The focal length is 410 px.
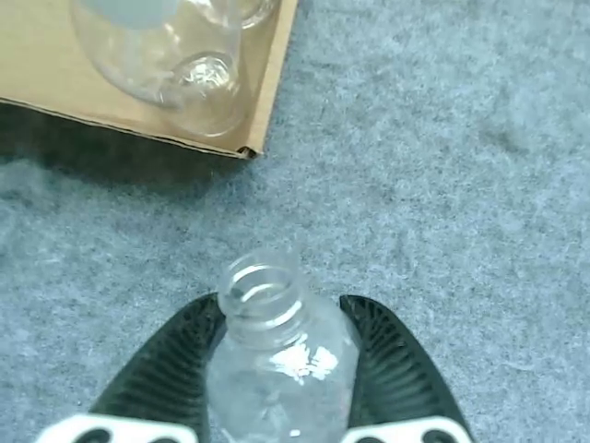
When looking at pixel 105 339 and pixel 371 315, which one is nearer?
pixel 371 315

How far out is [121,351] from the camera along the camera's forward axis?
19.3 cm

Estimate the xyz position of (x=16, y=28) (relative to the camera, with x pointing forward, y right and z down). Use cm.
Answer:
(17.6, -12.4, -8.3)

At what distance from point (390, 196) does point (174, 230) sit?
102 mm

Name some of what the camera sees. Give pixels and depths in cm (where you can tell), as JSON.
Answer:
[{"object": "box", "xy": [268, 101], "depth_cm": 15.1}, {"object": "uncapped bottle", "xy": [276, 361]}]

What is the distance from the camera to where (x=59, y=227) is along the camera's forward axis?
0.186m

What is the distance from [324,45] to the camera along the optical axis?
191mm

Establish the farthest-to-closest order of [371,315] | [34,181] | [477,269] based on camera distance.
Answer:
[477,269], [34,181], [371,315]

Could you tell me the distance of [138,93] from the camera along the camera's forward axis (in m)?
0.183

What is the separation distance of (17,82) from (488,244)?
22.7 centimetres

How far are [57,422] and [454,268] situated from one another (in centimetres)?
20.1

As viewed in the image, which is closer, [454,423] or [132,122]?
[454,423]

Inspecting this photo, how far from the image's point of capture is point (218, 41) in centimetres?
18.5

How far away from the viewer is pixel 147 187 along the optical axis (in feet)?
0.619

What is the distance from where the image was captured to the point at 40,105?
16.5 cm

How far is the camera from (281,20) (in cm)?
14.8

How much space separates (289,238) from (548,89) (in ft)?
0.476

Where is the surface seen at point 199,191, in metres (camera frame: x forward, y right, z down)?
(0.191, -0.049, -0.014)
